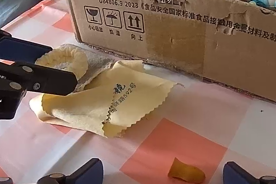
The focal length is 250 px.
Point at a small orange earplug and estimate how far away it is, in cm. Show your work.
Position in the image: (186, 171)
Endpoints: (170, 166), (203, 181)
Size in the image = sqrt((203 - 170)**2 + (181 - 166)**2) = 36 px
Real size ~ 2.4 cm
Depth = focal length * real size / size in the image = 250 * 2.4 / 36 = 16.7 cm
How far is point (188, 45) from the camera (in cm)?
20.0
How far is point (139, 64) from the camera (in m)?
0.219
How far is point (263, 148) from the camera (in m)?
0.171
